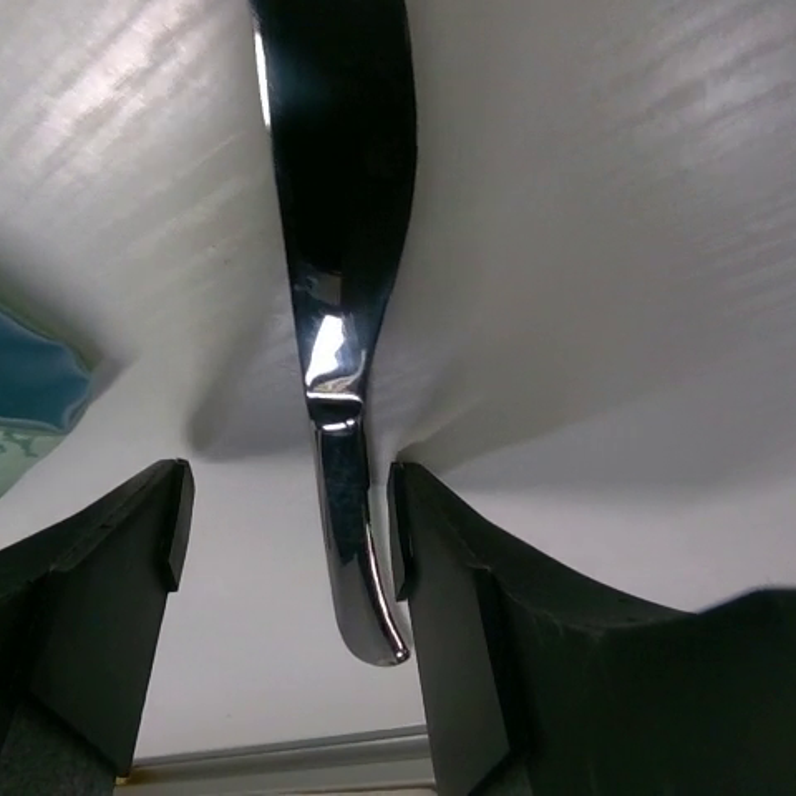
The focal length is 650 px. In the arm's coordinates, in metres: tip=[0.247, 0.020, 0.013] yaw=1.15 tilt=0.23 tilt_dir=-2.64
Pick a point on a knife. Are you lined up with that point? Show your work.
Knife: pixel (334, 57)
Going straight down, the gripper lands at: (290, 467)
Error right in the image ≈ 0.010 m
Error up in the image ≈ 0.089 m
Image right, in the arm's axes = (cos(yaw), sin(yaw)) = (cos(1.15), sin(1.15)) = (0.408, 0.913)
Image up, in the arm's axes = (-sin(yaw), cos(yaw)) = (-0.913, 0.408)
Move = error right × image right + error up × image up = 0.010 × (0.408, 0.913) + 0.089 × (-0.913, 0.408) = (-0.077, 0.045) m
New position = tip + move = (0.247, 0.020) + (-0.077, 0.045) = (0.170, 0.065) m
Distance to move = √((-0.077)² + 0.045²) = 0.089 m
Lined up (within 0.02 m)? 0.089 ≥ 0.02, so no
